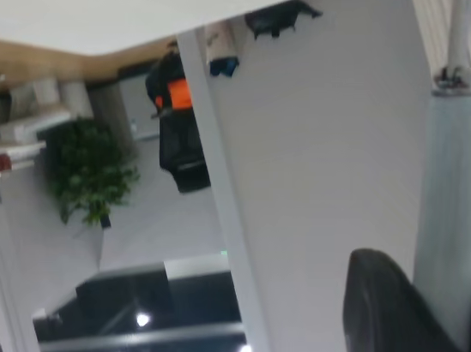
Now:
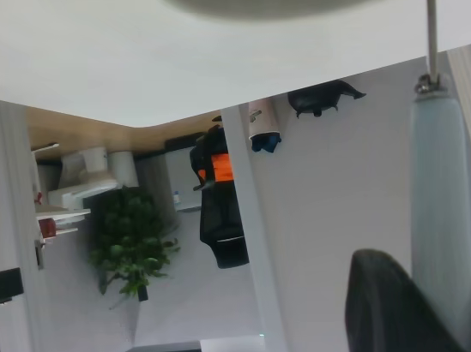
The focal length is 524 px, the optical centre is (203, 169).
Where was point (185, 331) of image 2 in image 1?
[150, 255]
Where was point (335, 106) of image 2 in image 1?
[292, 26]
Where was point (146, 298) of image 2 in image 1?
[109, 225]
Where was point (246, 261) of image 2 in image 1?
[208, 185]
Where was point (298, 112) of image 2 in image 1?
[255, 34]
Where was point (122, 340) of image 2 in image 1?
[87, 266]
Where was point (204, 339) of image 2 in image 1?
[168, 260]
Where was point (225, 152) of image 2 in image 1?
[182, 78]
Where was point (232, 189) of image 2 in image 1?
[192, 115]
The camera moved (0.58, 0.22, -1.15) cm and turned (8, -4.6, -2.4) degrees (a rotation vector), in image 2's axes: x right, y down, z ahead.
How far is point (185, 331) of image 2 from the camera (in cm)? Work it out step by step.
Same point in image 1: (150, 255)
Lens distortion: small
With the camera's turn undone = (150, 255) rotated by (-8, 4.6, 2.4) degrees = (186, 330)
Disparity in x = 186 − 185 = 1 px, too small to triangulate
Estimated depth ≈ 511.4 cm
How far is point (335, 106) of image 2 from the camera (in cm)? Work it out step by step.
Same point in image 1: (292, 26)
Lens distortion: small
With the camera's turn undone = (292, 26) rotated by (-8, 4.6, 2.4) degrees = (337, 105)
Disparity in x = 337 − 335 = 2 px, too small to triangulate
Estimated depth ≈ 141.9 cm
